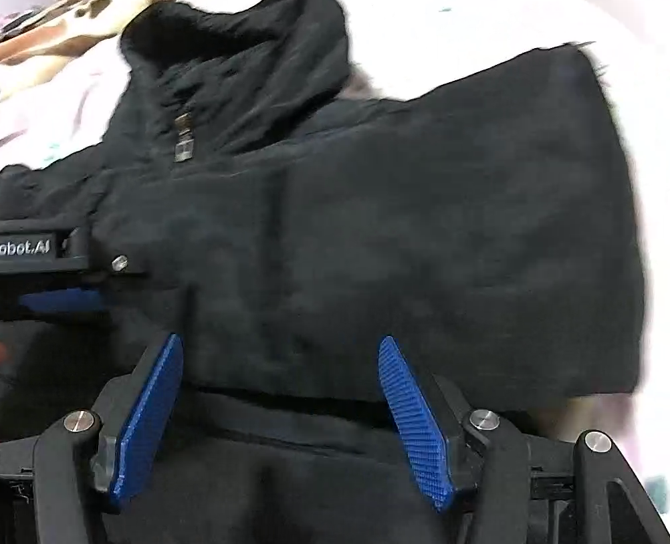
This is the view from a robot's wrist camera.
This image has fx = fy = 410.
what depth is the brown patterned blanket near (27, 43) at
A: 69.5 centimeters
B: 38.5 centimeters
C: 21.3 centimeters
A
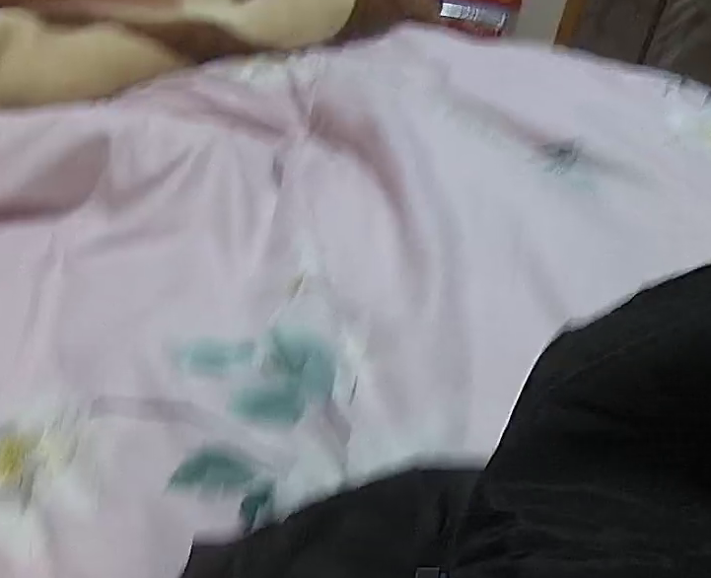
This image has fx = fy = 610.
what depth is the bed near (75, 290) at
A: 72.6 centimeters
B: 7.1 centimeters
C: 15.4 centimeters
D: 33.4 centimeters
D
